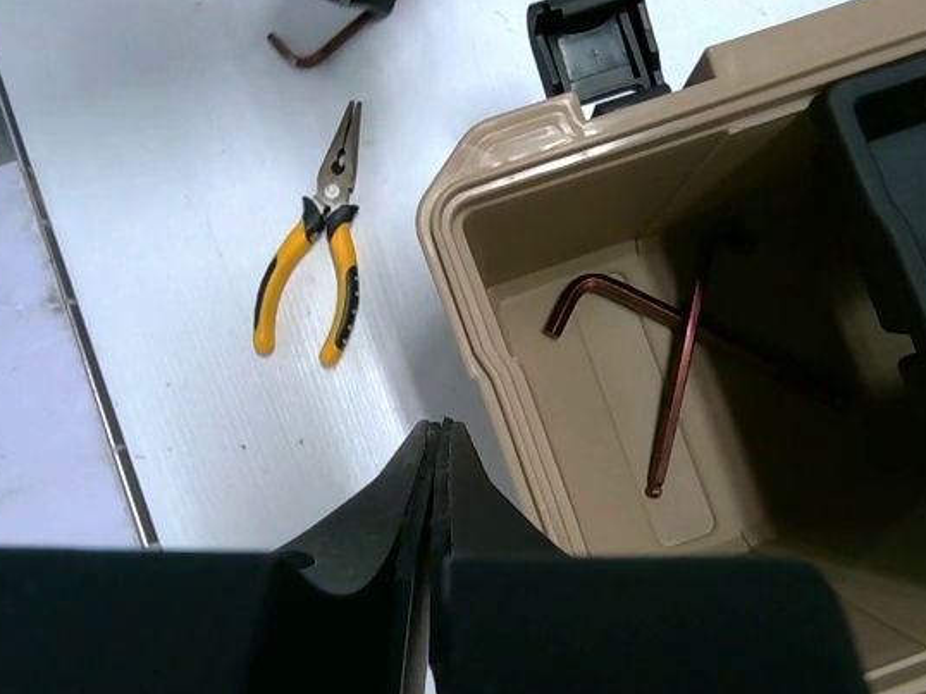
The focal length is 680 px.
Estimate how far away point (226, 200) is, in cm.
41.6
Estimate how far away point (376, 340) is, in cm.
40.8
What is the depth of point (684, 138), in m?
0.25
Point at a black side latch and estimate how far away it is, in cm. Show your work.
Position in the image: (594, 43)
Opposite edges: (537, 68), (652, 32)
Size in the image = √((652 − 537)² + (68 − 32)²) = 121 px
Actual size ≈ 4.9 cm
Distance = focal length × actual size ÷ size in the image = 680 × 4.9 ÷ 121 = 27.5 cm
